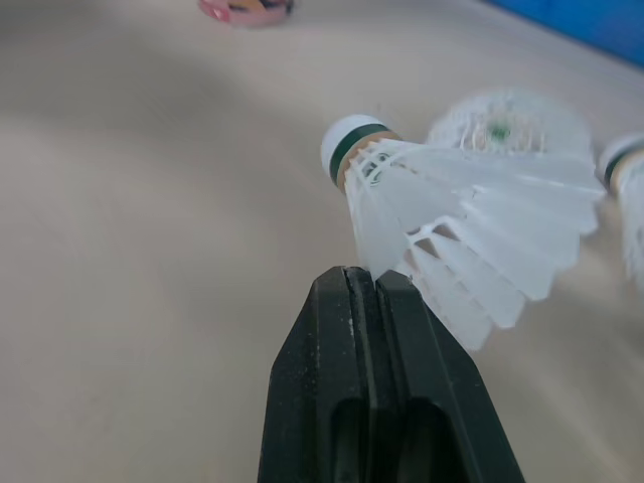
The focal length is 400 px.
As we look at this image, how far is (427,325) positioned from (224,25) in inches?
10.97

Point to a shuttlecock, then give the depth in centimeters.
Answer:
(453,221), 12.2 centimeters

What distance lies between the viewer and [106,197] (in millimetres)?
161

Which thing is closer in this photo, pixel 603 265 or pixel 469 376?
pixel 469 376

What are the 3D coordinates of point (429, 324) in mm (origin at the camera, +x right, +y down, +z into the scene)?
(18, 14, 68)

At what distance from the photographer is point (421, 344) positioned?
63 mm

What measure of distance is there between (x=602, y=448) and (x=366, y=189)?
109mm

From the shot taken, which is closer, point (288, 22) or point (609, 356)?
point (609, 356)

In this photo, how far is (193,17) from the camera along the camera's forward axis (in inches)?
10.93

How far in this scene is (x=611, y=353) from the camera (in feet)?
0.468

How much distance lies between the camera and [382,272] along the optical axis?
0.090 meters

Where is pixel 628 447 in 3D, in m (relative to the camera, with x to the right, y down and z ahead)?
(0.096, 0.064, 0.123)

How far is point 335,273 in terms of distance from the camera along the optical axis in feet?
0.276

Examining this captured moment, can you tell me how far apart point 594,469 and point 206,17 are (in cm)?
32.3

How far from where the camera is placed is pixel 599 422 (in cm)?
12.7

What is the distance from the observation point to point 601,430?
0.125m
